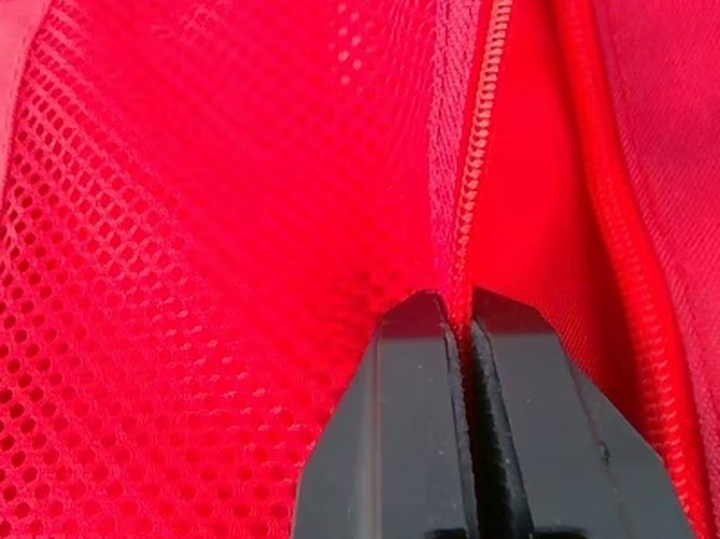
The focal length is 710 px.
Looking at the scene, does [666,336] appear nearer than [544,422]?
No

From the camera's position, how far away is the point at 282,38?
0.447 ft

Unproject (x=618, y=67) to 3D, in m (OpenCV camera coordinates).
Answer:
(0.041, -0.032, 0.109)

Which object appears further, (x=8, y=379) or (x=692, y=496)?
(x=8, y=379)

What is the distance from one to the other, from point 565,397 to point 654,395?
3.4 centimetres

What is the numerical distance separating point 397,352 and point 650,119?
2.42 inches

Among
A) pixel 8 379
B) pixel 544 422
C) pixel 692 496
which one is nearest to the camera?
pixel 544 422

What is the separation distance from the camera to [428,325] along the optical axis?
8.1 cm

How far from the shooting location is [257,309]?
120mm

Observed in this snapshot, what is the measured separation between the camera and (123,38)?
15.3cm

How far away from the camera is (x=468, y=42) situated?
0.352 feet

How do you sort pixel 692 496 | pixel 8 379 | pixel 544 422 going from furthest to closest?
pixel 8 379 → pixel 692 496 → pixel 544 422

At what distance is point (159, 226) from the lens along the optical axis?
5.21 inches

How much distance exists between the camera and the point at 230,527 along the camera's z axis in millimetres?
110

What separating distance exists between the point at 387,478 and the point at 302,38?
0.097 m

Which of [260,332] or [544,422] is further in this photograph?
[260,332]

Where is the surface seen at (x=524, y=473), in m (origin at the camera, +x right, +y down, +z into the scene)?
(0.014, 0.018, 0.062)

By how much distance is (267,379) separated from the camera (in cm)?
11.5

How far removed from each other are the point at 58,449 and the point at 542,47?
4.14 inches

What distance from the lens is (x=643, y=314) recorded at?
0.098 metres

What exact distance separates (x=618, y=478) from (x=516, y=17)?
0.076m

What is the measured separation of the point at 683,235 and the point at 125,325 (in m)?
0.094

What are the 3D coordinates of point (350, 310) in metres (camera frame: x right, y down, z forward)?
(-0.001, 0.007, 0.115)
